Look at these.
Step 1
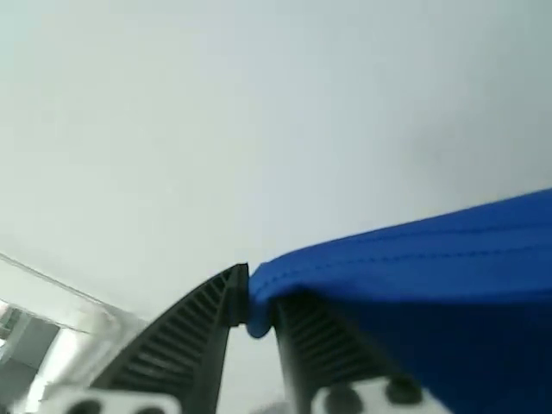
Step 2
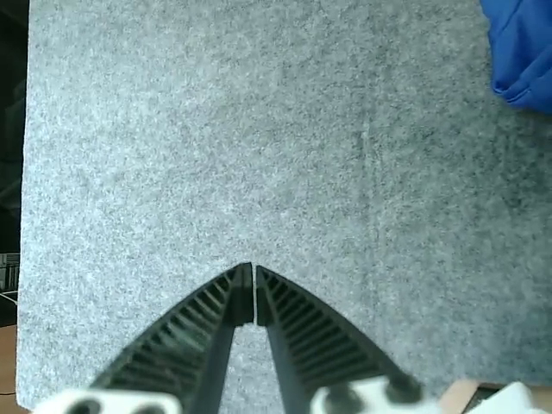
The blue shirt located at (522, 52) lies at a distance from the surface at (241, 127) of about 19.3 centimeters.
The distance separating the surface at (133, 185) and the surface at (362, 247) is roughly 22.0 centimeters.
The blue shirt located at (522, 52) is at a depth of 21.5 centimeters.
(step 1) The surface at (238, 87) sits 31.0 centimeters from the camera.
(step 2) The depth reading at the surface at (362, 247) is 26.6 centimeters.
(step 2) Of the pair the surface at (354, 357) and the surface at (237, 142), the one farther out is the surface at (237, 142).
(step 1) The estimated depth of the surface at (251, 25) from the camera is 28.4 centimeters.
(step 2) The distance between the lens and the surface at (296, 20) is 29.8 centimeters.
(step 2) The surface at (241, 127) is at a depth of 31.4 centimeters.
